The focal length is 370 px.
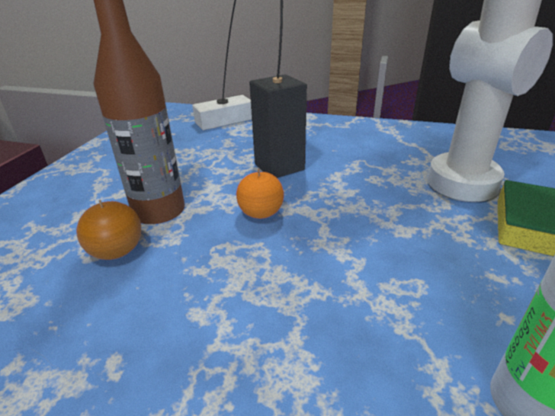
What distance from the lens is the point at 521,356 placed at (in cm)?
26.9

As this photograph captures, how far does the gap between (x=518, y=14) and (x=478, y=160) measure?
0.18 metres

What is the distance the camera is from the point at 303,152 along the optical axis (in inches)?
23.74

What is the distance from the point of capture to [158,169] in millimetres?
471

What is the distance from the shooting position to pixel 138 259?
452 mm

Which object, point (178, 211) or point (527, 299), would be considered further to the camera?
point (178, 211)

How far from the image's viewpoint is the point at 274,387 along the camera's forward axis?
0.32m

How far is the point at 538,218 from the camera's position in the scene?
443 mm

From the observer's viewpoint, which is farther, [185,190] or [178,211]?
[185,190]

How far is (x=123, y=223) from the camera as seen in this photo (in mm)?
424

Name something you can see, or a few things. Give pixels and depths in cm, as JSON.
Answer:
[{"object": "sponge", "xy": [534, 218], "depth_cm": 44.4}, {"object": "bottle", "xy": [134, 110], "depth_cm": 42.1}]

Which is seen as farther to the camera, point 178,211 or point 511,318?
point 178,211

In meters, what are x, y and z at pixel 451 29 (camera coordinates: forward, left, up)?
(1.754, -0.814, 0.839)

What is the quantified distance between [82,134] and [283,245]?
76.06 inches

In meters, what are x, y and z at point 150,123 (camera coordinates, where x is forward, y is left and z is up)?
(0.438, 0.151, 0.100)

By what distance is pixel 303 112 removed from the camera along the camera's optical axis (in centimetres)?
56.6

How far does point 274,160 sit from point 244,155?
0.359ft

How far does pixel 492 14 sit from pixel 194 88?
8.228ft
